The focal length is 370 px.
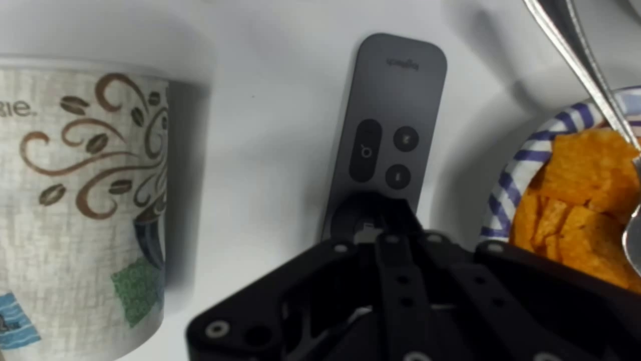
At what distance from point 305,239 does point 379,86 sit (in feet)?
0.29

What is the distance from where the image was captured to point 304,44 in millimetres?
188

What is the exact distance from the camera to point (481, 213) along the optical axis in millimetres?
199

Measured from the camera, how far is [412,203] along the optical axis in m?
0.19

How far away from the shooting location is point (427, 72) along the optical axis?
0.608ft

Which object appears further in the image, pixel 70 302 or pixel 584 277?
pixel 70 302

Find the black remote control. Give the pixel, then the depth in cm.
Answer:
[395, 95], 18.5 cm

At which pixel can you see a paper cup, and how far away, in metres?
[85, 200], 0.126 metres

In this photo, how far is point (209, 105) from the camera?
0.621ft

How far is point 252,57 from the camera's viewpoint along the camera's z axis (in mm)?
188

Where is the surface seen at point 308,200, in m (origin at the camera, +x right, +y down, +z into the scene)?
(-0.007, 0.010, 0.195)

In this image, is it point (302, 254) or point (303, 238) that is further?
point (303, 238)

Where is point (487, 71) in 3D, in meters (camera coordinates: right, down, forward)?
(0.086, -0.058, 0.193)

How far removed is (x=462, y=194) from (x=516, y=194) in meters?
0.04

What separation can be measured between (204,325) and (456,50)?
0.577 feet

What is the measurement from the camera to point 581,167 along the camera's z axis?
161mm

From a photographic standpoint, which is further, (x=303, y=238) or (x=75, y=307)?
(x=303, y=238)

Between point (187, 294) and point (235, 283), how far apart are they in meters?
0.03

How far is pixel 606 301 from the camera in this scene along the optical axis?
0.10 meters
